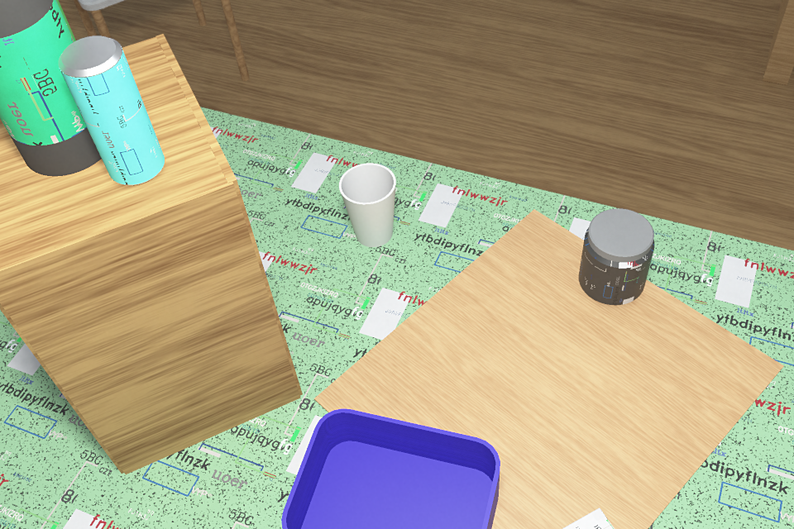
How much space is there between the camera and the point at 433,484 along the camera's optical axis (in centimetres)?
99.6

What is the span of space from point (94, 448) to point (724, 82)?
2.32 metres

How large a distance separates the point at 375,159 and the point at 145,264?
605 millimetres

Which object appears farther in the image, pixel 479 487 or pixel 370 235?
pixel 370 235

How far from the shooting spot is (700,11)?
2.95 m

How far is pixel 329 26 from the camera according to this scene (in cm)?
304.1

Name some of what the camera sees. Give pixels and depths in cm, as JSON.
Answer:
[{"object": "jar", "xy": [616, 256], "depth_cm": 106.2}, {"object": "can", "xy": [112, 109], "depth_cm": 71.9}]

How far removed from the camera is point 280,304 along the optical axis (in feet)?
3.89

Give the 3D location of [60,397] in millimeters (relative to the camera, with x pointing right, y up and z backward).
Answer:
(-440, -174, -1115)

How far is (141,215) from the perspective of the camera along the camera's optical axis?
0.77m

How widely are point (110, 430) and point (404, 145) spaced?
1.79m

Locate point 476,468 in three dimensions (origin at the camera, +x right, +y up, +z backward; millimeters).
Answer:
(94, -240, -1001)

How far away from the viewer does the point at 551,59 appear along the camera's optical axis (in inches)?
111.85

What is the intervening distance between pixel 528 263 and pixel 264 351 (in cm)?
41.1

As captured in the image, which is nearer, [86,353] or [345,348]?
[86,353]

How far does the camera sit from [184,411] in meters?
1.00

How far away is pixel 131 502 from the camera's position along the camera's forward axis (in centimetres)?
101.5

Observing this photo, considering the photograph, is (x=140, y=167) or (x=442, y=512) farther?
(x=442, y=512)
